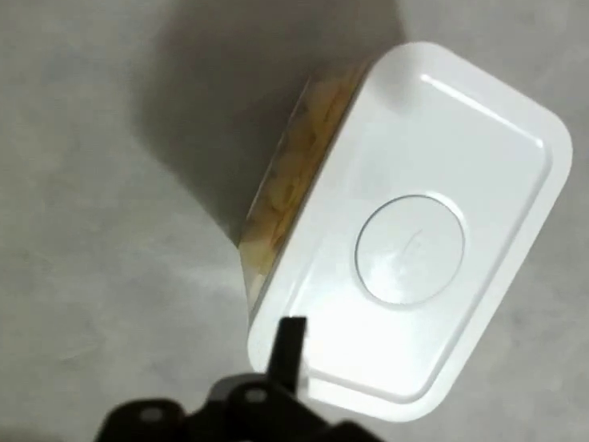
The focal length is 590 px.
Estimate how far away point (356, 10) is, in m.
0.373
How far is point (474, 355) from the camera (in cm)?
48.8
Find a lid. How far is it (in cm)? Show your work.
Pixel: (442, 178)
Edge pixels: (327, 401), (491, 76)
Span in pixels = √((491 − 327)² + (401 − 76)²) = 364 px
True span ≈ 16.2 cm
Distance from the camera = focal length × true span ÷ span in pixels = 590 × 16.2 ÷ 364 = 26.3 cm
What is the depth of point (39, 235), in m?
0.373
